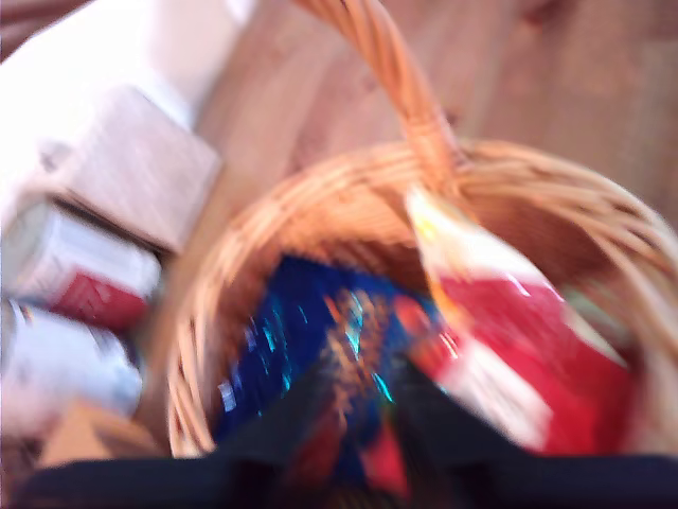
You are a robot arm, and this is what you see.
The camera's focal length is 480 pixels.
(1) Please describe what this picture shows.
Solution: The picture is a blurry view from above of a handled container holding shiny packages on a wooden surface, with cans and a box-like object to the left and dark gripper parts at the bottom edge.
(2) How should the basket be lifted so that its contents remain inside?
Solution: It should be lifted by its arched handle and kept level.
(3) Which is farther out, the blue bag at (x=287, y=330) or the red bag at (x=519, y=330)? Reply in plain English.
Solution: As for the blue bag at (x=287, y=330) and the red bag at (x=519, y=330), the farther away is the blue bag.
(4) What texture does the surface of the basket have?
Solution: The basket has a woven wicker texture.
(5) What distance is there between the blue bag at (x=287, y=330) and the basket at (x=213, y=319)? Reply in plain English.
Solution: The real-world distance between the blue bag at (x=287, y=330) and the basket at (x=213, y=319) is approximately 4 cm.
(6) between the basket at (x=213, y=319) and the point at (x=580, y=228) which is further from camera
Reply in plain English.
Solution: Given the basket at (x=213, y=319) and the point at (x=580, y=228), the farther one from the lens is the basket at (x=213, y=319).
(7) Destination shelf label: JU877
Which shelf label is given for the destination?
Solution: The destination shelf label is JU877.
(8) Any idea how far the red bag at (x=519, y=330) is from the point at (x=315, y=302)? Reply in plain English.
Solution: The 3D distance between the red bag at (x=519, y=330) and the point at (x=315, y=302) comes to 11 cm.
